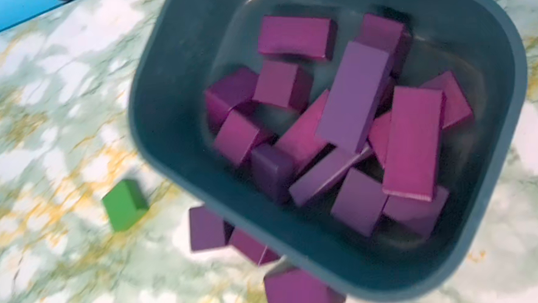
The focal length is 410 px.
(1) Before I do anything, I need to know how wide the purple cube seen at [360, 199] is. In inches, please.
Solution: 1.1 in
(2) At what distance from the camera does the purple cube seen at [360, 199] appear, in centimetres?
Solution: 24.9 cm
